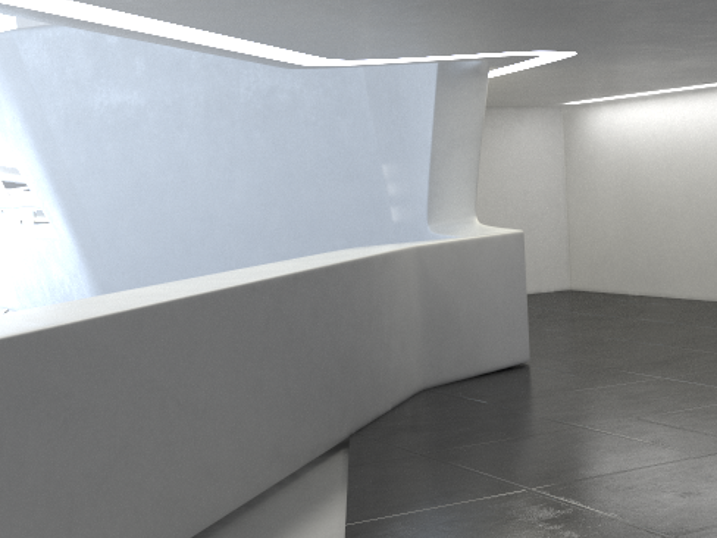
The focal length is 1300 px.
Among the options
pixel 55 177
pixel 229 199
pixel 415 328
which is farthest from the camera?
pixel 55 177

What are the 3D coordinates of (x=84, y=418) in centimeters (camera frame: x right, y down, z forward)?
(-163, 89, 808)

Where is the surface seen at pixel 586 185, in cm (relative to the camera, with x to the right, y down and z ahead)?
(467, -170, 2636)

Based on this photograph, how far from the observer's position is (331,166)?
844 inches

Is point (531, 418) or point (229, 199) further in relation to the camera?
point (229, 199)

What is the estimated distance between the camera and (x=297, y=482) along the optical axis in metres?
11.3

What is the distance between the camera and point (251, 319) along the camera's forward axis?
10.5 m

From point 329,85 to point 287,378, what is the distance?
426 inches

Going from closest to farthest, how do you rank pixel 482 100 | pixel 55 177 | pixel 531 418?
1. pixel 531 418
2. pixel 482 100
3. pixel 55 177

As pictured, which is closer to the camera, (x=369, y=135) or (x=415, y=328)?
(x=415, y=328)

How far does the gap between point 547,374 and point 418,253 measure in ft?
7.45

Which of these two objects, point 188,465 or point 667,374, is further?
point 667,374

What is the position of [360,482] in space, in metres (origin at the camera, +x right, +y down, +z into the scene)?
(0.03, 1.72, 10.67)

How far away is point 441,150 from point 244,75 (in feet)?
18.8

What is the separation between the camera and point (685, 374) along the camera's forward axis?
1510 centimetres

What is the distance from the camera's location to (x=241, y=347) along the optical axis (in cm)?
1032

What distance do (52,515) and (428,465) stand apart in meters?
4.15

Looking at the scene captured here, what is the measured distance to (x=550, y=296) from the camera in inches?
1025

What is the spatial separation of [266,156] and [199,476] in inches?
519

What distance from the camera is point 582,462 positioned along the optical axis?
10839mm

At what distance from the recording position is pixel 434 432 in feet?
41.2

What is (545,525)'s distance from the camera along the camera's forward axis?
29.4 feet

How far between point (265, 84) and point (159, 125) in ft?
8.70
